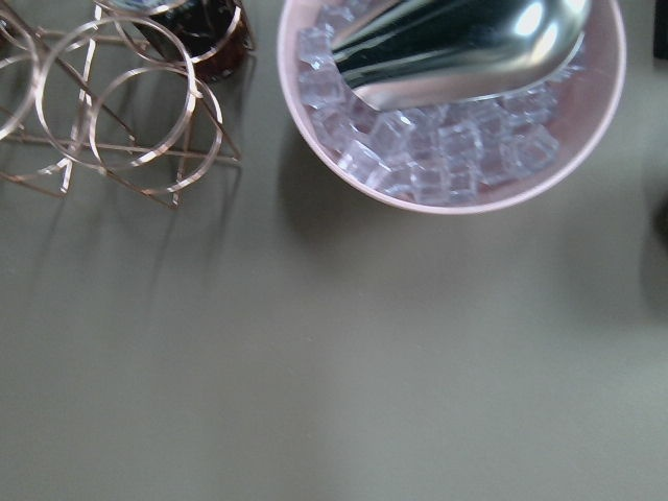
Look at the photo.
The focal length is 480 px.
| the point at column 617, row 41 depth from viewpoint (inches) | 11.2 |
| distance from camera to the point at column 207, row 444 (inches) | 13.9 |
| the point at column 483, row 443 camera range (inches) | 13.7 |
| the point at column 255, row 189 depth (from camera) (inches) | 14.6 |
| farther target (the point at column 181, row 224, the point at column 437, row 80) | point at column 181, row 224 |
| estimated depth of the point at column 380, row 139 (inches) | 12.3 |
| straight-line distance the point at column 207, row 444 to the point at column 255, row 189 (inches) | 7.6 |
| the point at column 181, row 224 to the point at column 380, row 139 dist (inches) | 6.6 |
